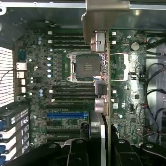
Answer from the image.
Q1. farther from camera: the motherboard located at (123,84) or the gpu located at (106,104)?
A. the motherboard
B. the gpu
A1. A. the motherboard

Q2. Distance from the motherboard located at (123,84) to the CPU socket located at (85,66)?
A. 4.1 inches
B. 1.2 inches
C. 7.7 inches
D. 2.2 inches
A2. A. 4.1 inches

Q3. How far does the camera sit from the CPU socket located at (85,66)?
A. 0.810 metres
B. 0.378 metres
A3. B. 0.378 metres

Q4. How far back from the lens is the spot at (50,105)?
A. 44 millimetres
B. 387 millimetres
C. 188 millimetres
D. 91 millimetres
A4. B. 387 millimetres

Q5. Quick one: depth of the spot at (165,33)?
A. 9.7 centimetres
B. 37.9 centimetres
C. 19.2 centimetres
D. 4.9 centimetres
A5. B. 37.9 centimetres

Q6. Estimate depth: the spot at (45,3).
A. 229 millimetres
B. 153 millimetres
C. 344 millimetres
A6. A. 229 millimetres

